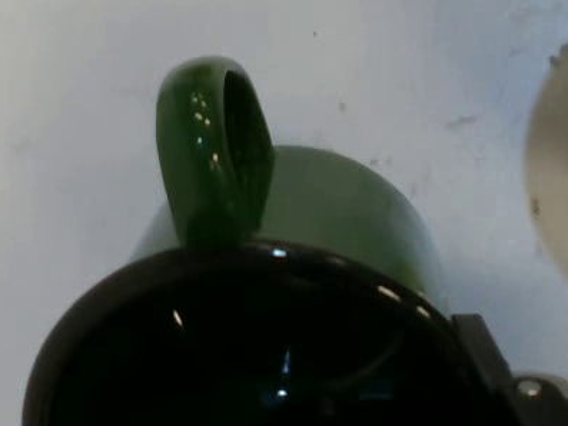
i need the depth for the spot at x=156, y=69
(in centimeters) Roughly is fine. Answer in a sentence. The distance from the camera to the spot at x=156, y=69 is 27 cm.
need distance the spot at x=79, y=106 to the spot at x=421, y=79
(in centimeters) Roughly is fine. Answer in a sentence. From the spot at x=79, y=106 to the spot at x=421, y=79 it is 11 cm.
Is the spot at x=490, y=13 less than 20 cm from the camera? No
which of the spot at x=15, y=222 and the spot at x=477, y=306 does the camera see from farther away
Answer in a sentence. Of the spot at x=15, y=222 and the spot at x=477, y=306, the more remote from the camera is the spot at x=15, y=222.
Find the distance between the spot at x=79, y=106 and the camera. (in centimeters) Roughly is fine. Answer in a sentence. Measured from the camera, the spot at x=79, y=106 is 27 cm away.
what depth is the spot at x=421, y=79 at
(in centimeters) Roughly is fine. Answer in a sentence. The range from the camera to the spot at x=421, y=79 is 24 cm.
